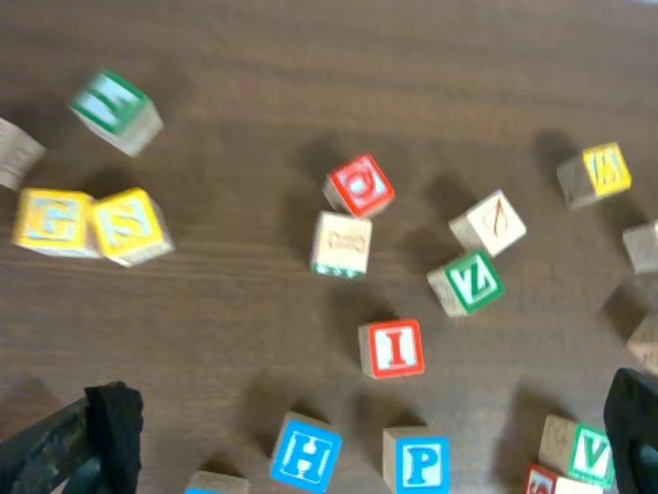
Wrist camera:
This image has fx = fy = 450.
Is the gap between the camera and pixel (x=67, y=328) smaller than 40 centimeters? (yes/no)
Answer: Yes.
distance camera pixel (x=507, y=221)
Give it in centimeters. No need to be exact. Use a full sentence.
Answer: From where the picture was taken, pixel (x=507, y=221) is about 27 centimeters away.
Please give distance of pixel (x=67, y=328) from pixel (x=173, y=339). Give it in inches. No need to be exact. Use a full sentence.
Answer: The 3D distance between pixel (x=67, y=328) and pixel (x=173, y=339) comes to 2 inches.
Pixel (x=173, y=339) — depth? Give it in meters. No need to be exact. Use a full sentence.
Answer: The range from the camera to pixel (x=173, y=339) is 0.27 meters.
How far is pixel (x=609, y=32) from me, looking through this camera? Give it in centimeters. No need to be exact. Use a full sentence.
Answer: The estimated depth of pixel (x=609, y=32) from the camera is 35 centimeters.
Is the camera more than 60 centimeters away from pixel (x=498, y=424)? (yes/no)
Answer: No.
